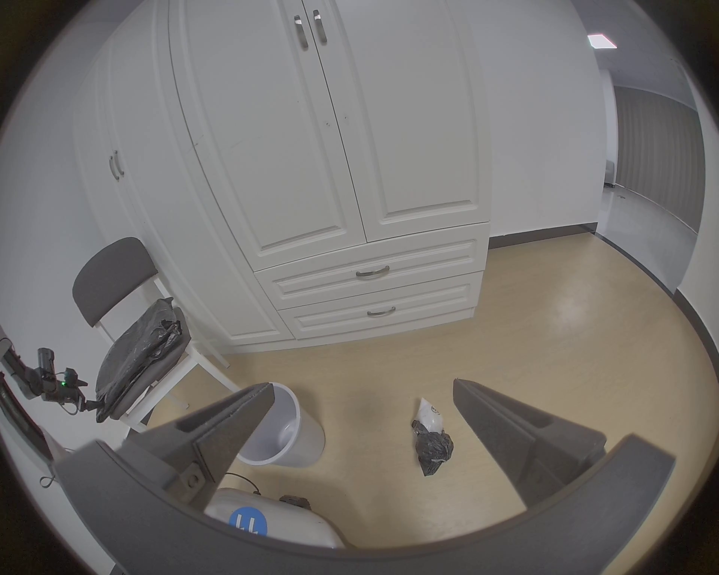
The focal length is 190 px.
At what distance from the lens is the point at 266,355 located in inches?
35.20

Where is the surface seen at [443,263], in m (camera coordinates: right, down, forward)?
(0.283, -0.084, 0.613)

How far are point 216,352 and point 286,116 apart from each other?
41.24 inches

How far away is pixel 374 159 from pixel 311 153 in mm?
159

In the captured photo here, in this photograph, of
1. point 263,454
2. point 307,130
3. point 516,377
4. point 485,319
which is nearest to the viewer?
point 307,130

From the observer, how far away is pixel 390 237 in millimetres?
558

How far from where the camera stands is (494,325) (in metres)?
0.73

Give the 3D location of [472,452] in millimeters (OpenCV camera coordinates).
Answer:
(334, 479, 409)

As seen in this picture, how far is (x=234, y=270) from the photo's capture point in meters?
0.61

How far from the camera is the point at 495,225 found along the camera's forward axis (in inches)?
42.59

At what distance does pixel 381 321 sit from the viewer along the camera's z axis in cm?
77.6

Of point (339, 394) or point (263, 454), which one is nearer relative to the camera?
point (263, 454)

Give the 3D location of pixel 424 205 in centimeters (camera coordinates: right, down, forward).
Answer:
(18.3, -23.3, 50.2)

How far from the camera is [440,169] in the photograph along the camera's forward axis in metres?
0.44

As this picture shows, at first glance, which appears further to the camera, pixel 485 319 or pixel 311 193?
pixel 485 319

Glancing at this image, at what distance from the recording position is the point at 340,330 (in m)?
0.81

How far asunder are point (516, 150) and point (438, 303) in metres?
1.06

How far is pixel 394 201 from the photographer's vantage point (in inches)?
19.48

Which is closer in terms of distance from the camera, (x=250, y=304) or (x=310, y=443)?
(x=310, y=443)

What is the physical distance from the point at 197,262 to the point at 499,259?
159.5 cm

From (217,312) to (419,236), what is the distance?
868 millimetres

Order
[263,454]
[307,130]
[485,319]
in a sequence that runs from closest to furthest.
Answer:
[307,130] < [263,454] < [485,319]

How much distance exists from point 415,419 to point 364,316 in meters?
0.41
